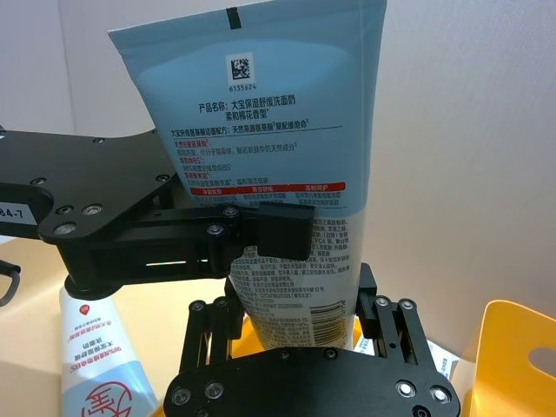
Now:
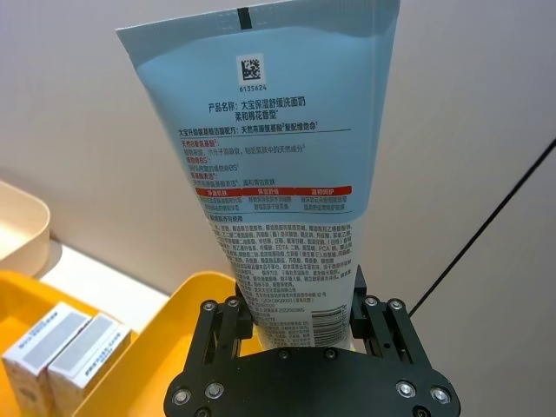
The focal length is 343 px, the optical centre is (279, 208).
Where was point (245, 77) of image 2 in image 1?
moved
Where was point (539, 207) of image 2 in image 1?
out of view
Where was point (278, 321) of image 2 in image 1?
moved
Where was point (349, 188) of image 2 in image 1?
moved
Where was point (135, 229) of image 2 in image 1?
[388, 255]
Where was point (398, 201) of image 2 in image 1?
out of view
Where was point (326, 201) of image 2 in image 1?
moved
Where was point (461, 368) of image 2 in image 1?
out of view
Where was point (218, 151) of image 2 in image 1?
moved
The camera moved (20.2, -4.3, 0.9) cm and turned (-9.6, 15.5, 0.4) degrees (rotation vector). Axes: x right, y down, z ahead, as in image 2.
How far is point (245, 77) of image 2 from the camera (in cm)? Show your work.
Same point in image 1: it moved, so can't triangulate
Estimated depth ≈ 8.8 cm
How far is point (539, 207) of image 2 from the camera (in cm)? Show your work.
Same point in image 1: out of view, so can't triangulate
Estimated depth ≈ 27.7 cm
